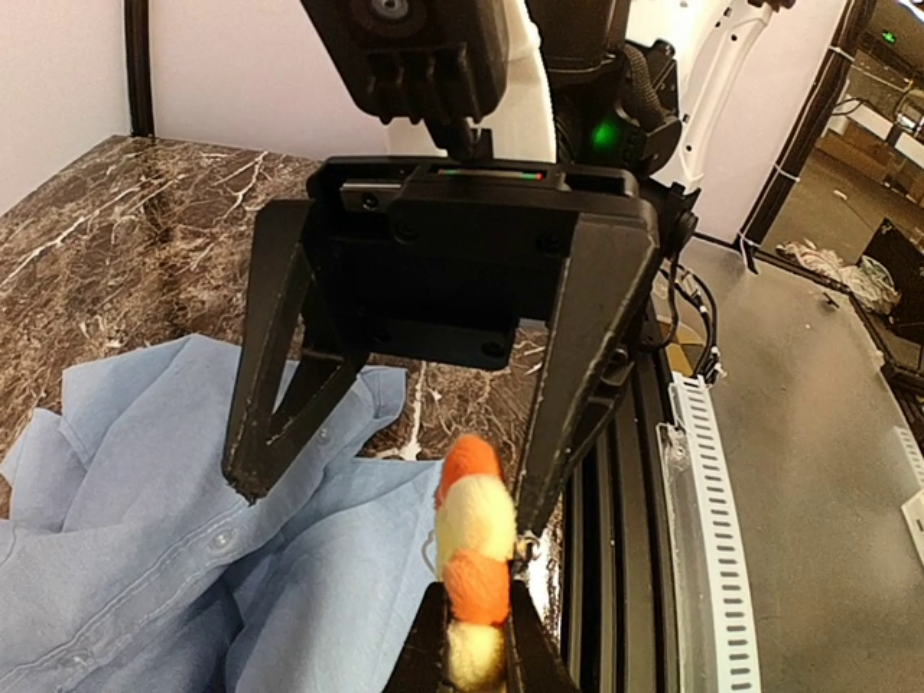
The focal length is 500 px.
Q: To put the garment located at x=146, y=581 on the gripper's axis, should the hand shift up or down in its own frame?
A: down
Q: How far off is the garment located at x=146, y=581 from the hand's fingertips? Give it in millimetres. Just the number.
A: 137
